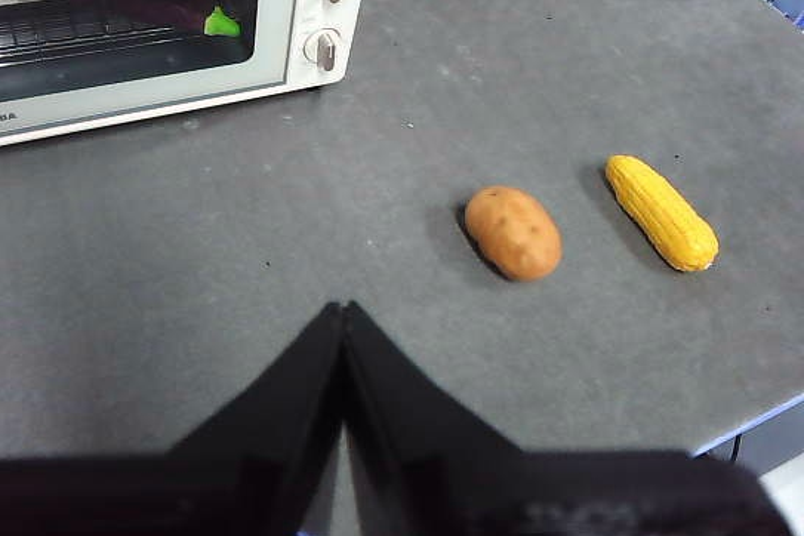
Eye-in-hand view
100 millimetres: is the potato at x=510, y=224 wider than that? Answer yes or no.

no

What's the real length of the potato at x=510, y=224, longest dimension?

90 millimetres

